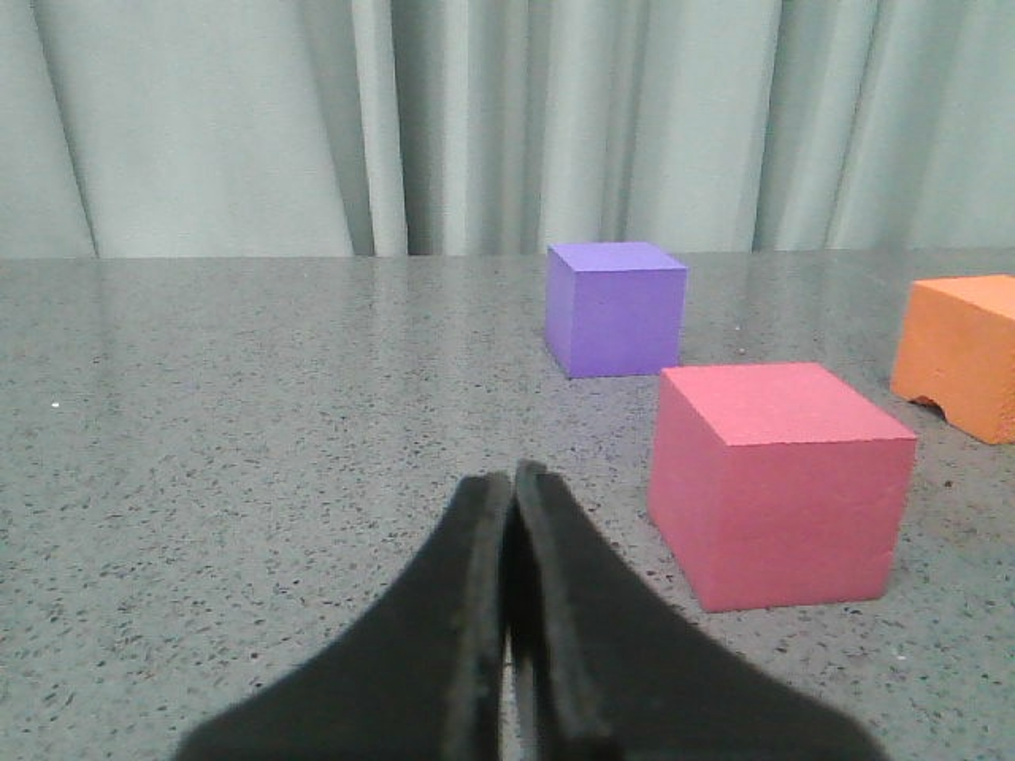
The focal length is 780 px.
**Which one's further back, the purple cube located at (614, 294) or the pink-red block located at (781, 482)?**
the purple cube

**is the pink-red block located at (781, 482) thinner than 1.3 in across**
nope

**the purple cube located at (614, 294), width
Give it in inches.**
3.1 in

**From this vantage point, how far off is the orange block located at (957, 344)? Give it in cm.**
36.4 cm

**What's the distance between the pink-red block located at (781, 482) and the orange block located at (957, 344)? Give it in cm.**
19.0 cm

